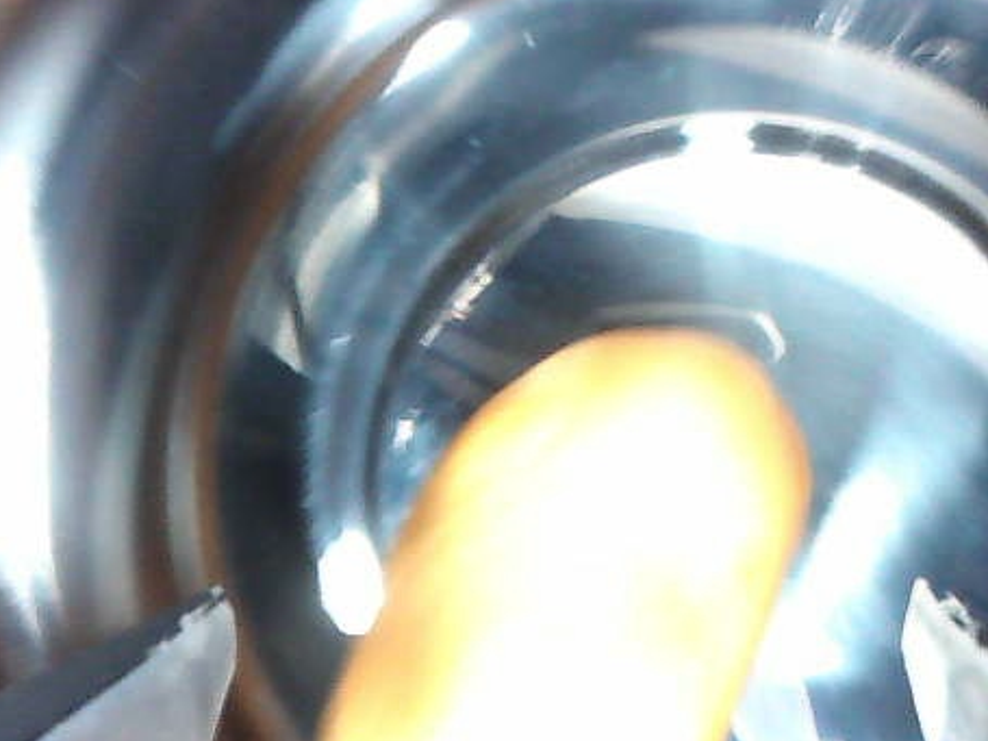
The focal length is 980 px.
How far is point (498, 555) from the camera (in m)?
0.120
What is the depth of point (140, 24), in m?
0.137
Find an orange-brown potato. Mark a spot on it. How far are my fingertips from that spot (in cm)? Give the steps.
Where the fingertips would meet: pixel (589, 618), depth: about 13.4 cm
Orange-brown potato: pixel (574, 607), depth: about 11.8 cm
Forward = object depth - fingertip depth = 11.8 - 13.4 = -1.6 cm
Right of the fingertips: about -0.2 cm
Down from the fingertips: about -0.4 cm
Total distance = sqrt(forward^2 + right^2 + down^2) = sqrt((-1.6)^2 + (-0.2)^2 + (-0.4)^2) = 1.7 cm
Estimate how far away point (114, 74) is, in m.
0.139
